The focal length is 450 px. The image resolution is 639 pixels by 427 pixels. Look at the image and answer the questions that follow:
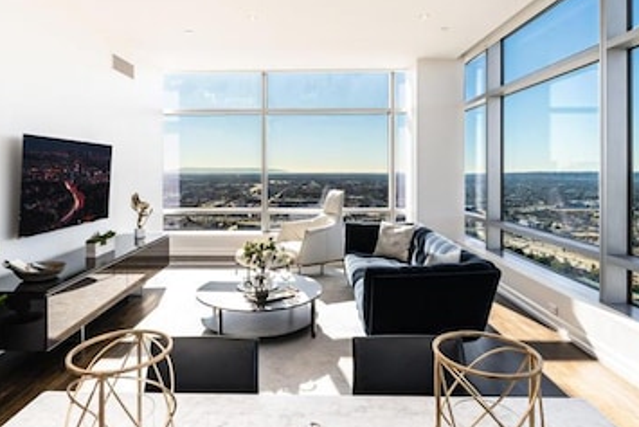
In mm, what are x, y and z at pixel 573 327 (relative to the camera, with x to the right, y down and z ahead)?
(1935, 830, 3577)

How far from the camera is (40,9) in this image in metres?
3.52

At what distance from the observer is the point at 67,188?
3914mm

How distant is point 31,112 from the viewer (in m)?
3.49

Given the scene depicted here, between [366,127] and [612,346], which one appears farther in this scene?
[366,127]

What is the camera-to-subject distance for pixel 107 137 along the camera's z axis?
481 centimetres

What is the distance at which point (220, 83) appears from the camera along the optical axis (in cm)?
661

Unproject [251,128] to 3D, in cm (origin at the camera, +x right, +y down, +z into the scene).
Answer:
(-107, -135, 673)

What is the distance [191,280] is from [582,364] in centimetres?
388

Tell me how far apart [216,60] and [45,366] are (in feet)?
13.6

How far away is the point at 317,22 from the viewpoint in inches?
171

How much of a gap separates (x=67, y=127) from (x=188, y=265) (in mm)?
2560

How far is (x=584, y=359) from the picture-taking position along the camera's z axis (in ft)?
10.8

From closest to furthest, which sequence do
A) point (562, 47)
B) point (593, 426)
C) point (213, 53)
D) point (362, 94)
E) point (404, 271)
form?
1. point (593, 426)
2. point (404, 271)
3. point (562, 47)
4. point (213, 53)
5. point (362, 94)

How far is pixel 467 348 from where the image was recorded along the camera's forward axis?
353 cm

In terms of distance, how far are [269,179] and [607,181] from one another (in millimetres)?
4593

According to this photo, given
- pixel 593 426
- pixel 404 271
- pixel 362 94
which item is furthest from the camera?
pixel 362 94

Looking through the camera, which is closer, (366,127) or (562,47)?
(562,47)

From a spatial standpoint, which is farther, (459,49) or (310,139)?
(310,139)

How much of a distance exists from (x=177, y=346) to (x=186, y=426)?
0.44 meters

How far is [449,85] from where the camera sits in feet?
19.4

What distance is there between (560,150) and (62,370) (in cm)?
429

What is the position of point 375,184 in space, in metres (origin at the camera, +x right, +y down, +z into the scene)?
(0.85, -0.50, 6.87)
